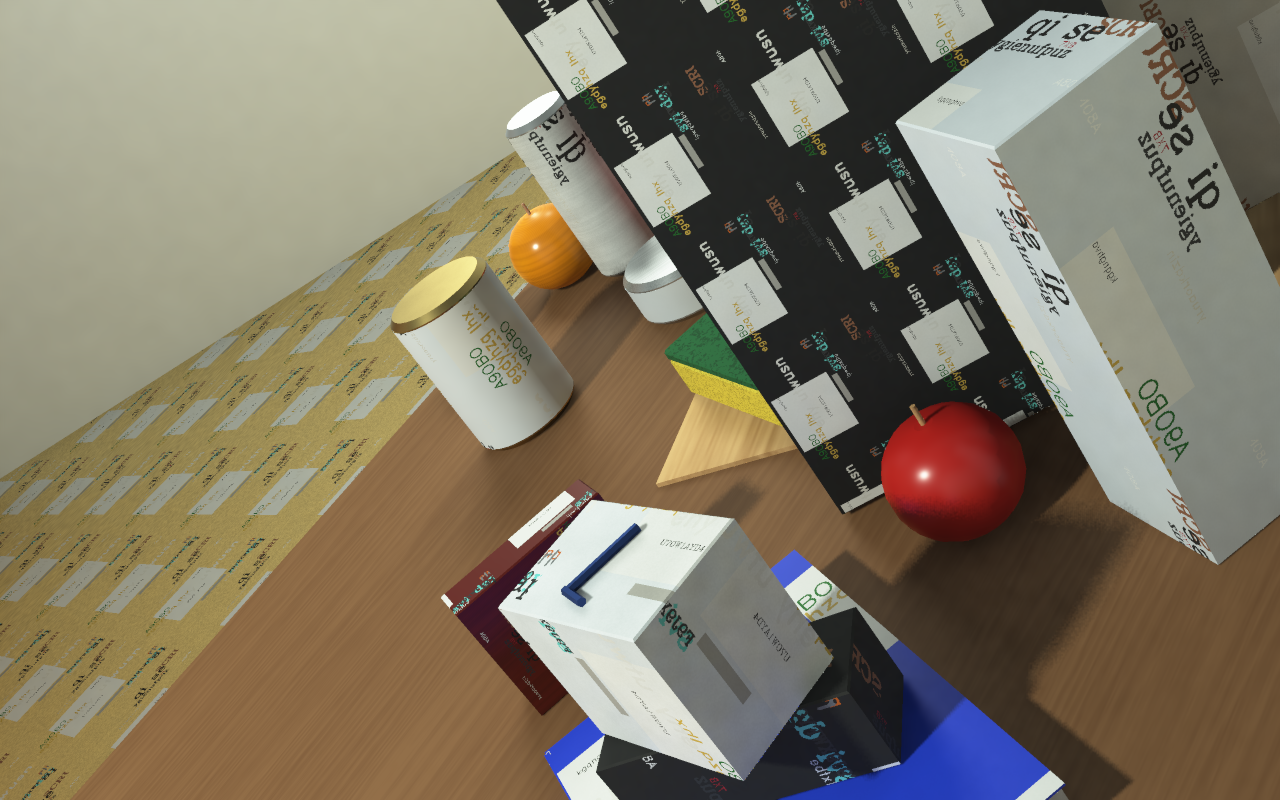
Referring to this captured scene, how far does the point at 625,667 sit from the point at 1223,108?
40.3 centimetres

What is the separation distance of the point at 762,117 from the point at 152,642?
2.62 m

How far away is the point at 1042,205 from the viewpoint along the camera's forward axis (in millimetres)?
505

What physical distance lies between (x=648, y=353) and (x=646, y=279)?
48 millimetres

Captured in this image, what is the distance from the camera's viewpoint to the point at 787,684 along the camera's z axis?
21.34 inches

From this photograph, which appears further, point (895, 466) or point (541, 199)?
point (541, 199)

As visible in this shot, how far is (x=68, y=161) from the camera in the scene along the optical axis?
419.0 cm

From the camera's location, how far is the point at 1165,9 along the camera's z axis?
2.270ft

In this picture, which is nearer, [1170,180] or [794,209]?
[1170,180]

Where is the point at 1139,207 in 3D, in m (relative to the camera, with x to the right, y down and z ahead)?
(0.167, -0.064, 0.518)

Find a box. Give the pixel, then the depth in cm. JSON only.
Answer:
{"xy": [1119, 265], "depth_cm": 52.2}

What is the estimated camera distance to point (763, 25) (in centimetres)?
61.8

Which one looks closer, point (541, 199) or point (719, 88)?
point (719, 88)

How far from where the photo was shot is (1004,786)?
520 mm

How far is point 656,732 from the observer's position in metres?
0.55

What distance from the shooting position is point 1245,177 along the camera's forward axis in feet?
2.40

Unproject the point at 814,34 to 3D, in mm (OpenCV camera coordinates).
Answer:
(70, -147, 620)

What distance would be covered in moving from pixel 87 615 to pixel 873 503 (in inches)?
114.42
